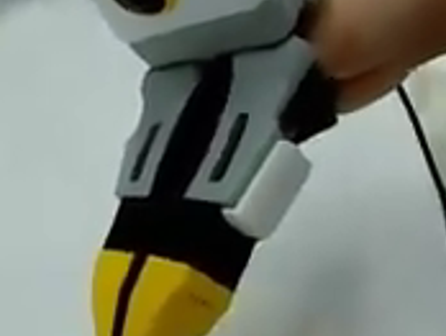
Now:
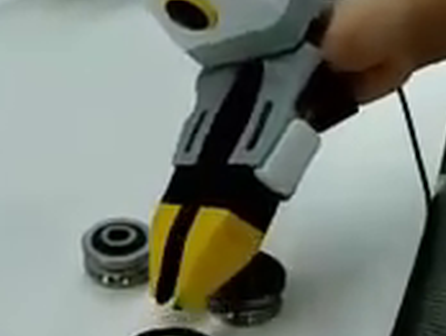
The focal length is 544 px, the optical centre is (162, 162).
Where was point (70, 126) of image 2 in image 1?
out of view
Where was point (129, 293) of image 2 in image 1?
out of view
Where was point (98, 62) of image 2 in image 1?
out of view
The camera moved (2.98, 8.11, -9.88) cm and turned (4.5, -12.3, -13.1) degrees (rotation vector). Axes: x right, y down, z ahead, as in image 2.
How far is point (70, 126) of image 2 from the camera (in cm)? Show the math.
In image 1: out of view, so can't triangulate
Depth ~ 47.7 cm
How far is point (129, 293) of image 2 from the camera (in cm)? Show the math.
In image 1: out of view, so can't triangulate
Depth ~ 29.0 cm
